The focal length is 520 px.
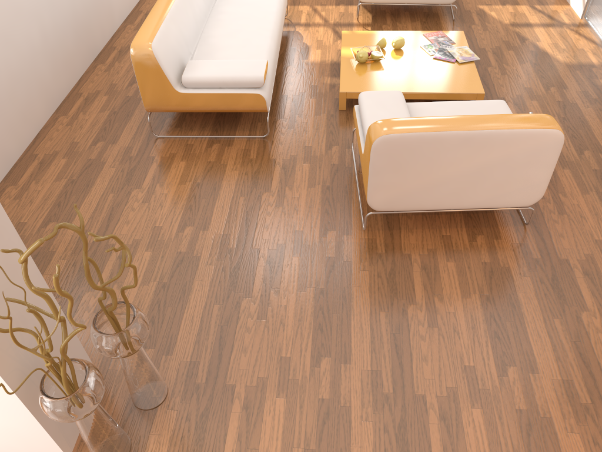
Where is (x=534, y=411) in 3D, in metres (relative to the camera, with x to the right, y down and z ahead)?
(0.94, 0.75, 2.10)

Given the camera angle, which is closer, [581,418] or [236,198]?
[581,418]

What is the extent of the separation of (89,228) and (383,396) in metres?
1.87

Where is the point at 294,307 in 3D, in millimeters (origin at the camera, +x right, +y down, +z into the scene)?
(-33, 392, 2512)

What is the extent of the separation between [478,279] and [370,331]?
636mm

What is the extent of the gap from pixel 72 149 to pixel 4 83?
1.83 ft

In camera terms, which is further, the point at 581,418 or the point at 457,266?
the point at 457,266

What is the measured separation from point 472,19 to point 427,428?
158 inches

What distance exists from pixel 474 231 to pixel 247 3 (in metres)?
2.75

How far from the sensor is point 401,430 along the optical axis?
6.77ft

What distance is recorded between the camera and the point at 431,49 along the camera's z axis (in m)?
4.07

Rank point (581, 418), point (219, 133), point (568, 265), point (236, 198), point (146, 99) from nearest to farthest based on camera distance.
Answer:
point (581, 418) < point (568, 265) < point (236, 198) < point (146, 99) < point (219, 133)

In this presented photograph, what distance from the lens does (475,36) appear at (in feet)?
15.0

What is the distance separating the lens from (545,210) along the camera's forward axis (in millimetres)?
2944

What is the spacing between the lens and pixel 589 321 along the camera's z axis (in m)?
2.41

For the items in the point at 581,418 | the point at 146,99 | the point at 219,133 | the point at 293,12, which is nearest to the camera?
the point at 581,418

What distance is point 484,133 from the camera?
94.4 inches

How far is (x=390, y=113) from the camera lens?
2927 mm

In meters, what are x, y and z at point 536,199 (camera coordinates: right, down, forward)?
(1.21, -0.13, 2.68)

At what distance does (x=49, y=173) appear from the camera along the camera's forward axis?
3.33m

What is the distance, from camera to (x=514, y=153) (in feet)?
8.11

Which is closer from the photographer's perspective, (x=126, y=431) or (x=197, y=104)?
(x=126, y=431)

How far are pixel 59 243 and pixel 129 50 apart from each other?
2350 mm
